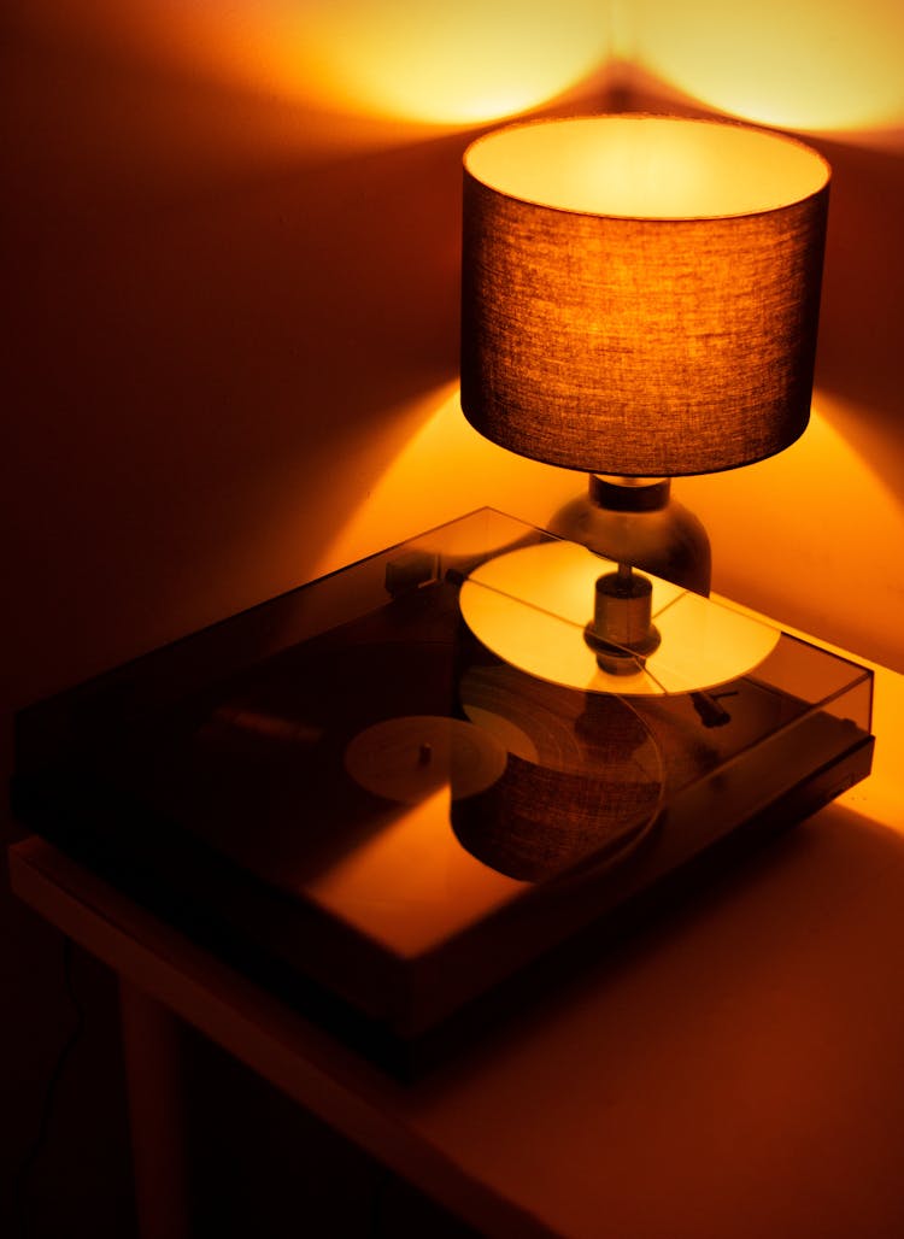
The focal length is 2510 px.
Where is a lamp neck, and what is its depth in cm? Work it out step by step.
Position in the image: (629, 492)
Edges: (590, 491), (669, 493)
Span in the image = √((669 − 590)² + (493 − 491)²) = 79 px
Real span ≈ 5.5 cm
Distance = focal length × real span / span in the image = 2510 × 5.5 / 79 = 174.7 cm
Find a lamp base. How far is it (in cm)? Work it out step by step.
Position in the image: (639, 529)
Edges: (573, 499), (711, 562)
Span in the image = √((711 − 573)² + (562 − 499)²) = 152 px
Real span ≈ 10.6 cm
Distance = focal length × real span / span in the image = 2510 × 10.6 / 152 = 175.0 cm
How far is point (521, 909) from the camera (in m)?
1.415
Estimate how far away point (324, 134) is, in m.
1.663
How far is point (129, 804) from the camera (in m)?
1.477
